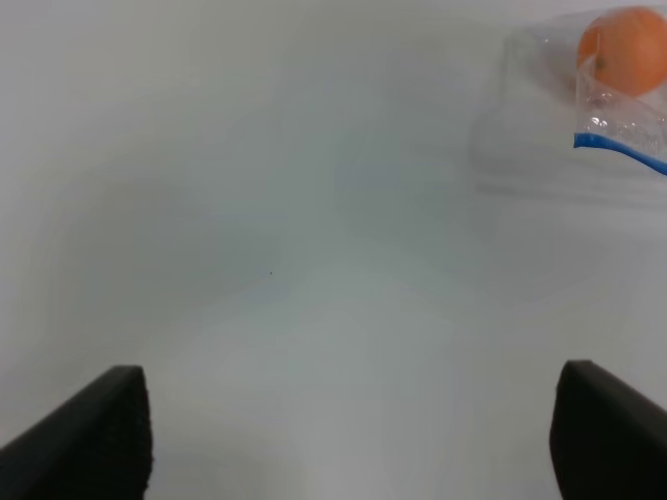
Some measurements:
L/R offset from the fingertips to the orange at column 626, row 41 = Right 20 centimeters
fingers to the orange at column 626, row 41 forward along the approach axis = 37 centimeters
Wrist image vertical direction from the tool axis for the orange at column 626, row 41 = Up
